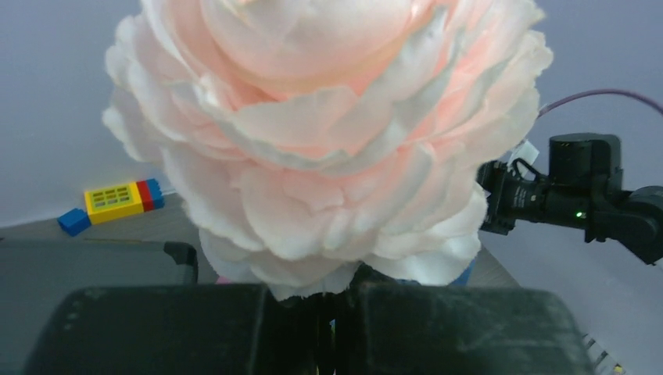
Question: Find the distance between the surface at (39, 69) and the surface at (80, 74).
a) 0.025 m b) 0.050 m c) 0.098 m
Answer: b)

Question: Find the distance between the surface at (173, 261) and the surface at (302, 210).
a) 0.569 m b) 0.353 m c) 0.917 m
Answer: a)

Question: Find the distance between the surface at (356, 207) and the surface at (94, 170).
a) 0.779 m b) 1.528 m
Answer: a)

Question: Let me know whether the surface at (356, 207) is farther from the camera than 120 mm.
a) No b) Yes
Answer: a)

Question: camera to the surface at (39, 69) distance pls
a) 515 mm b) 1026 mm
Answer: a)

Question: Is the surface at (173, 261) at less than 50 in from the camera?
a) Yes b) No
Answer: a)

